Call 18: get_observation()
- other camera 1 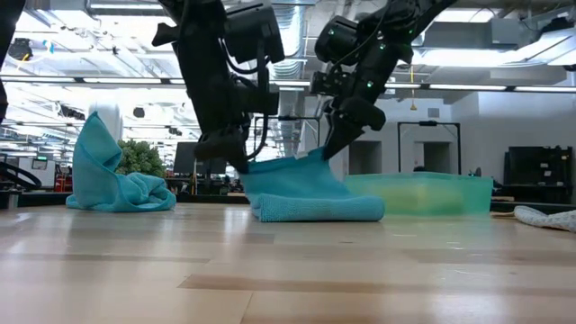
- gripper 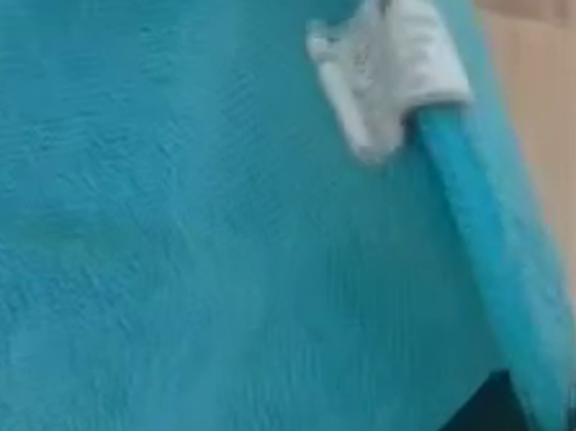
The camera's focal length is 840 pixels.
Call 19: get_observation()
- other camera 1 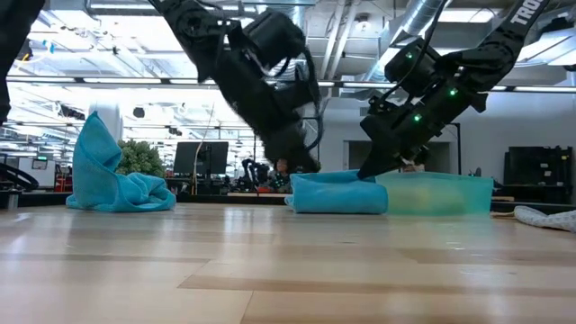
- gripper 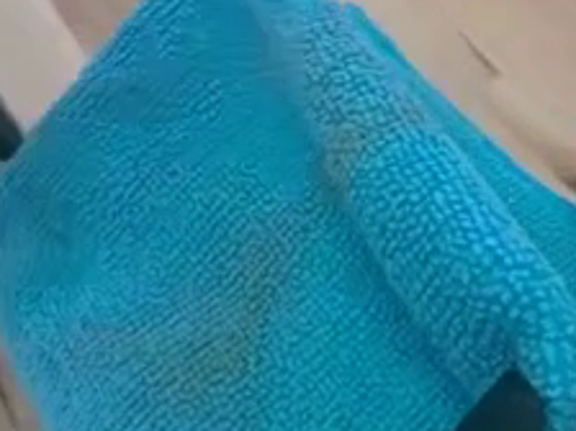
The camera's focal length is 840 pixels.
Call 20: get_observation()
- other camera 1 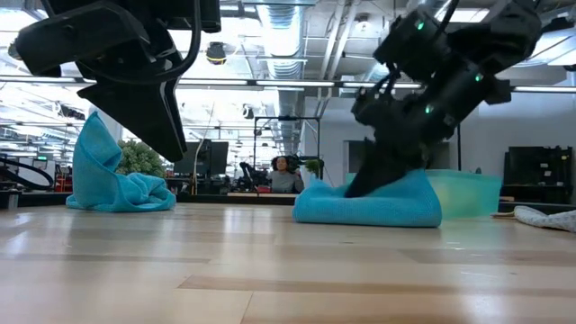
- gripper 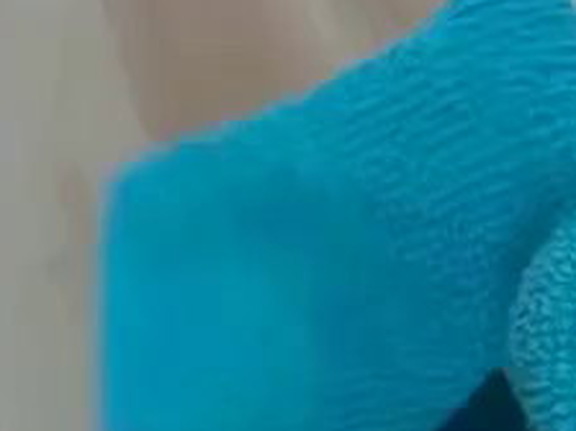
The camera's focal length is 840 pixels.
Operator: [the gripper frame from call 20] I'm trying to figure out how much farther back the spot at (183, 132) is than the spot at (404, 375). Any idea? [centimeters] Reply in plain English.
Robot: The depth gap between the spot at (404, 375) and the farther spot at (183, 132) is 5.5 centimetres.
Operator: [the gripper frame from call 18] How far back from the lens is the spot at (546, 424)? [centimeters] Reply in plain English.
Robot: From the look of it, the spot at (546, 424) is 9.4 centimetres from the camera.
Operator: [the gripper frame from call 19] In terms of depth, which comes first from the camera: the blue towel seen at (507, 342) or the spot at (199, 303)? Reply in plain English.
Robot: Of the spot at (199, 303) and the blue towel seen at (507, 342), the one nearer the lens is the blue towel seen at (507, 342).
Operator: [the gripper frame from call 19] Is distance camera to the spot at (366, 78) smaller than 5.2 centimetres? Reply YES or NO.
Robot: NO
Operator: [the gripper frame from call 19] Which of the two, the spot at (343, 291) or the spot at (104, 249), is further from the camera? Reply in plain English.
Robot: Seen from the camera, of the spot at (343, 291) and the spot at (104, 249) the further one is the spot at (104, 249).
